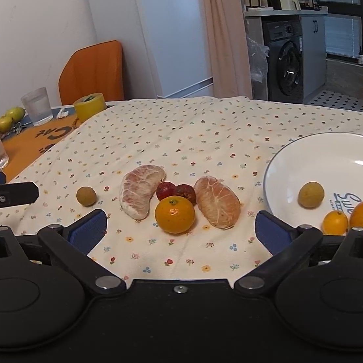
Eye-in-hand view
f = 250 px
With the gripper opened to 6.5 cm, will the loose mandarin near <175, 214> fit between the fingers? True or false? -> True
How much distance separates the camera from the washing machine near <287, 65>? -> 163.4 cm
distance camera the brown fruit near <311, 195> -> 21.3 cm
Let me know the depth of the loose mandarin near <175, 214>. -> 22.6 cm
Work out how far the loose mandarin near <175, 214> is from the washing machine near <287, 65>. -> 177.8 cm
